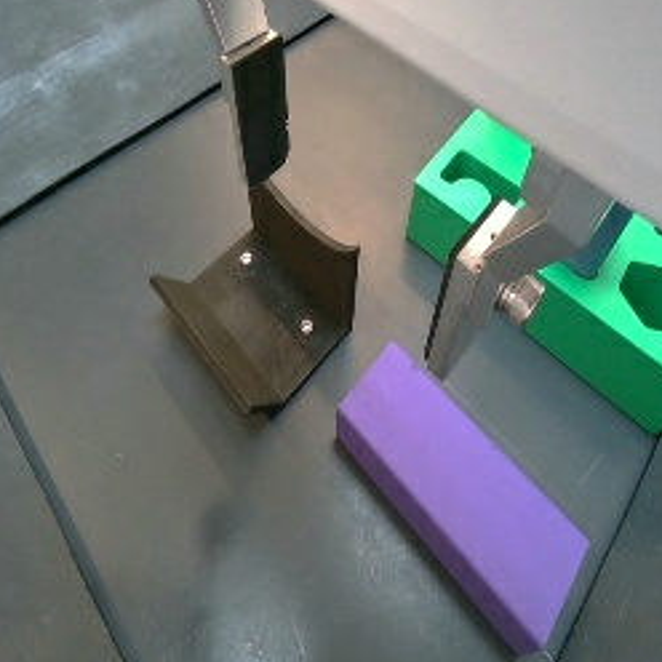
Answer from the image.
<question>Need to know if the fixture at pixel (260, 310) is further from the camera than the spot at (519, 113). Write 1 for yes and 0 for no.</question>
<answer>1</answer>
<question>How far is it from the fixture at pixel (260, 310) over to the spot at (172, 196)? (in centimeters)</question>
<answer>14.7 cm.</answer>
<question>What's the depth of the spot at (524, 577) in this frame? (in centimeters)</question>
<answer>23.3 cm.</answer>
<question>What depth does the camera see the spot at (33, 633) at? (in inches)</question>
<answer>8.6 in.</answer>
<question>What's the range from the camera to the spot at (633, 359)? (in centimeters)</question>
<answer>29.0 cm.</answer>
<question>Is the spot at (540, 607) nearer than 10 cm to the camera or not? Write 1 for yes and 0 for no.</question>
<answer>0</answer>
